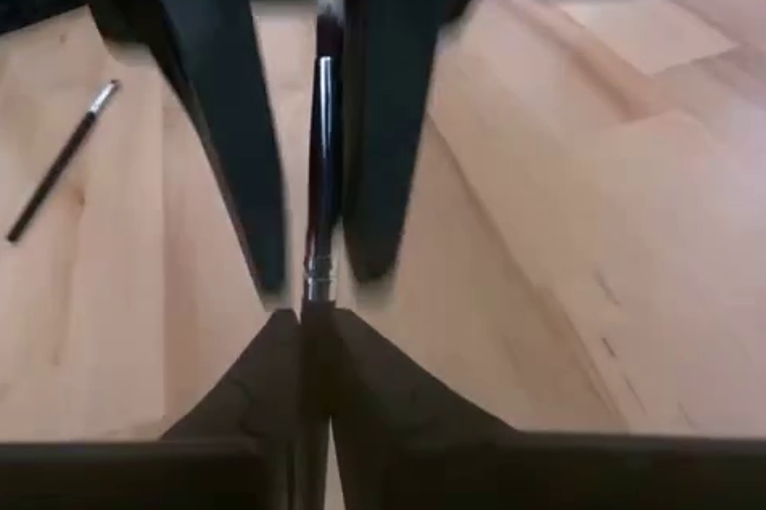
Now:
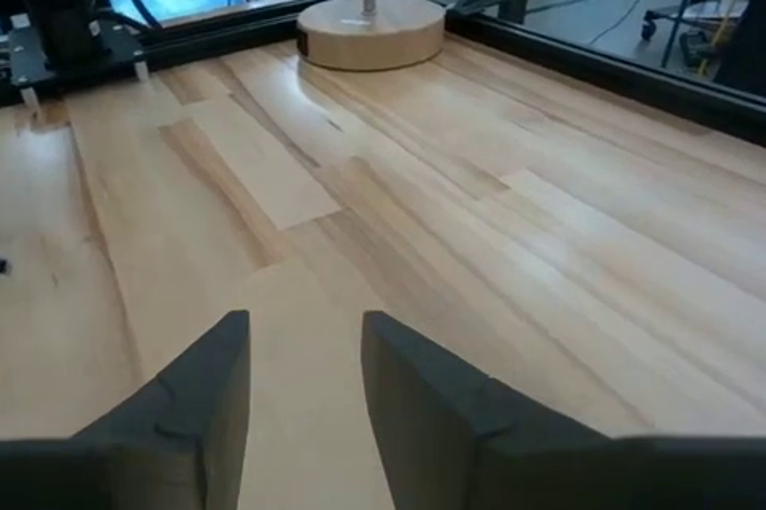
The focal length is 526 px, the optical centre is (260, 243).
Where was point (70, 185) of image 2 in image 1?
hidden
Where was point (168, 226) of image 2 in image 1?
[487, 71]
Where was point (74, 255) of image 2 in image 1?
hidden
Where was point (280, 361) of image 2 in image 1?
[687, 234]
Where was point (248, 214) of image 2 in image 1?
[594, 57]
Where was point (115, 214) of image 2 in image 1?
hidden
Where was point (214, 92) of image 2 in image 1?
out of view
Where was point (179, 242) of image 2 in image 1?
[507, 90]
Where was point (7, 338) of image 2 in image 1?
hidden
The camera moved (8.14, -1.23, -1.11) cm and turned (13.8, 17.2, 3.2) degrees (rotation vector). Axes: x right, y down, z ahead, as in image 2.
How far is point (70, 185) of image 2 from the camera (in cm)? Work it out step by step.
In image 1: hidden, so can't triangulate
Depth by eye ~ 35.9 cm
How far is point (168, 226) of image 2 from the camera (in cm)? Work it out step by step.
In image 1: (487, 71)
Lens distortion: small
With the camera's turn undone = (487, 71) rotated by (-13.8, -17.2, -3.2) degrees = (305, 205)
Disparity in x = 305 - 168 = 137 px
Pixels from centre = 305 - 260 = 45 px
Depth = (focal length * move right - pixels from centre * move ahead) / disparity = (526 * 8.14 - 45 * (-1.11)) / 137 = (4281.64 - (-49.95)) / 137 = 4331.59 / 137 = 31.6 cm
